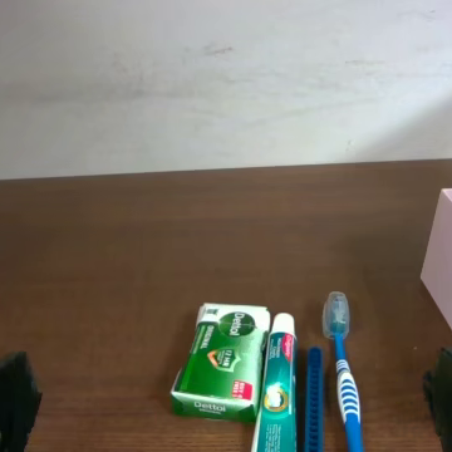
side shift to align with the toothpaste tube at (275, 432) (centimeters; use signs: + is right)	+2.5
shift to point the fingers at the green Dettol soap box at (216, 384) (centimeters; count right and up as positive)	-1.2, -13.6
hand lateral shift for the blue-and-white plastic toothbrush at (337, 308) (centimeters; count right as positive)	+8.1
